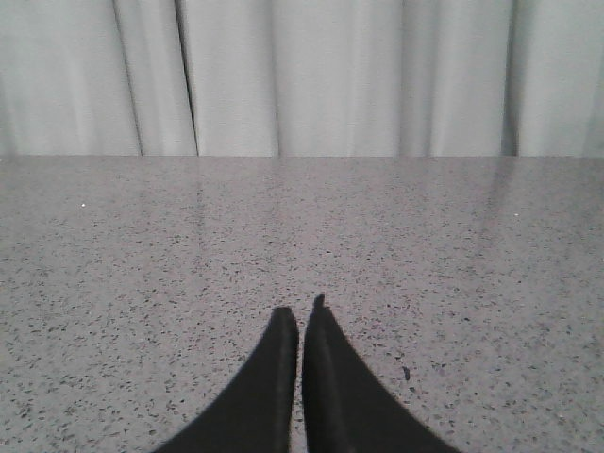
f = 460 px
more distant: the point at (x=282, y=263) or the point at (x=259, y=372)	the point at (x=282, y=263)
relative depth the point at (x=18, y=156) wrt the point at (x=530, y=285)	0.305 m
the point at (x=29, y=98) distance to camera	0.587 m
